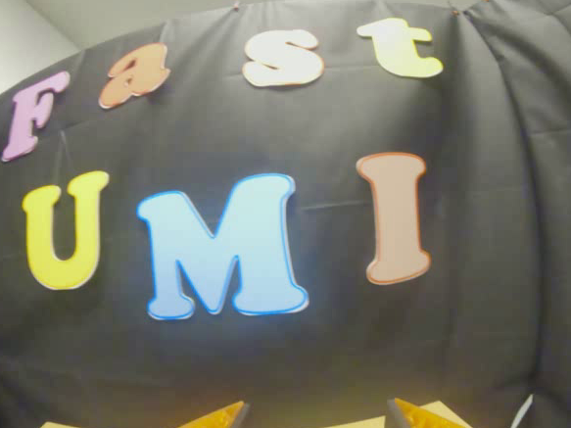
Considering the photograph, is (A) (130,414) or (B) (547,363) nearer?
(B) (547,363)

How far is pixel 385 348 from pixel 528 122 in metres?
0.599

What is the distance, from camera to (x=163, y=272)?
557mm

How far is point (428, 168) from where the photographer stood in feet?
1.835

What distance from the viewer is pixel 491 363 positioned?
1.561 feet

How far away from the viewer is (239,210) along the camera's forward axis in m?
0.556

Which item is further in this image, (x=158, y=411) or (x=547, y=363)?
(x=158, y=411)

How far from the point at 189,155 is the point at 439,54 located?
0.593m

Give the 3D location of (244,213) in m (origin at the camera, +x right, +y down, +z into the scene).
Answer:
(-0.073, -0.003, 0.554)

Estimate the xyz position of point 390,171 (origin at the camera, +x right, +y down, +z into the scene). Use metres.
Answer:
(0.187, -0.091, 0.546)

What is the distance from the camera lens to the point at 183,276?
55.9 cm

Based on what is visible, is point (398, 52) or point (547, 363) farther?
point (398, 52)

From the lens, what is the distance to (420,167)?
547 millimetres

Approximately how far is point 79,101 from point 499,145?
972 mm

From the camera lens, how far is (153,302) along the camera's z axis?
21.88 inches

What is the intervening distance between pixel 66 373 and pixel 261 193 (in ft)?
2.291

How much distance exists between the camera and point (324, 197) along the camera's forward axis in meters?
0.554

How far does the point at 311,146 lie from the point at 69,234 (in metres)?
0.572

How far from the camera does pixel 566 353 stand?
0.361 m

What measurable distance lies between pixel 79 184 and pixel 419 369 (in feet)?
2.830

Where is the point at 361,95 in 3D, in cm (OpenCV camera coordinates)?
(14.1, -26.9, 56.7)
